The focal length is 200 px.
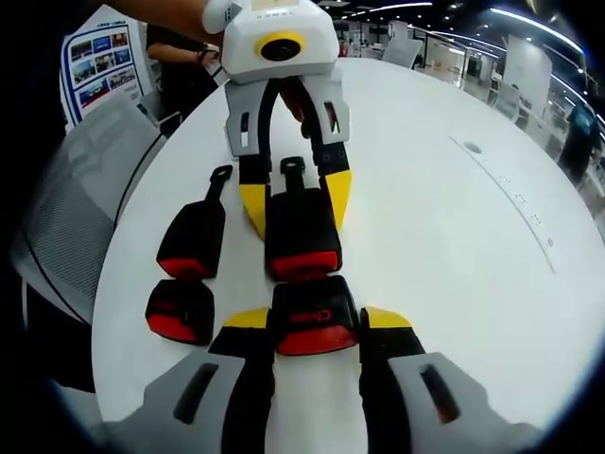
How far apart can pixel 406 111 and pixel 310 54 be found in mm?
363

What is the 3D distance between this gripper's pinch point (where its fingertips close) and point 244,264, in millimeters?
68

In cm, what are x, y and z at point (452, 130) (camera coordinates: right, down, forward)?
(29.8, -19.2, 30.1)

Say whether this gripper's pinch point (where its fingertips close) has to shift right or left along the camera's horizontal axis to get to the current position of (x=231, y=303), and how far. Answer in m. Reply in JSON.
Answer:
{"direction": "left", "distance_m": 0.062}

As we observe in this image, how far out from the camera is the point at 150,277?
14.7cm

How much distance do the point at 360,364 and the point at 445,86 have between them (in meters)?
1.098

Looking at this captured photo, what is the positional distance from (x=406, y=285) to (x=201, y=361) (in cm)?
13.7

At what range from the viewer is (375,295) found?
0.130 m

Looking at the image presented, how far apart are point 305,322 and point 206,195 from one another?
178 mm

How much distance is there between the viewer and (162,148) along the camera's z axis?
346 millimetres

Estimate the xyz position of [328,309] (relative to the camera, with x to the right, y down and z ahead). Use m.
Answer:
(0.011, 0.048, 0.104)

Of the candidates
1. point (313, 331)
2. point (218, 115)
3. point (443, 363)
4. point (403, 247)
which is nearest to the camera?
point (443, 363)

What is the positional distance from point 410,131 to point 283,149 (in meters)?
0.218

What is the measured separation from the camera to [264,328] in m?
0.084

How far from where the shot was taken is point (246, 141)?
0.444 feet

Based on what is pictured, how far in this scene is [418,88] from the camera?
0.515 meters

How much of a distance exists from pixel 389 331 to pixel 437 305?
0.072 m

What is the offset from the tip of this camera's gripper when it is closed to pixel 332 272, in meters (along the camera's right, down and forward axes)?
(0.014, -0.025, 0.018)

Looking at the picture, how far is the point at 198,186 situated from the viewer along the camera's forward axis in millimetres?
226

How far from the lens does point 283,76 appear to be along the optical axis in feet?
0.381

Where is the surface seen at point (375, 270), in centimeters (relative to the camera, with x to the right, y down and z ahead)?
(5.1, 3.6, 14.3)

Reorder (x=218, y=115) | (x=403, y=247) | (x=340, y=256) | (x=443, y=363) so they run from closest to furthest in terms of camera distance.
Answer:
(x=443, y=363)
(x=340, y=256)
(x=403, y=247)
(x=218, y=115)

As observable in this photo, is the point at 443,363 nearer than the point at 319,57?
Yes

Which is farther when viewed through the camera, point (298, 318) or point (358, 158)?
point (358, 158)

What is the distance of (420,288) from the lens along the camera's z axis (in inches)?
5.06

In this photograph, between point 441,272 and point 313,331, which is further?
point 441,272

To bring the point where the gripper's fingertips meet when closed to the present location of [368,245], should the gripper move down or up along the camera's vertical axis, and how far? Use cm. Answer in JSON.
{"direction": "up", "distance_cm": 4.3}
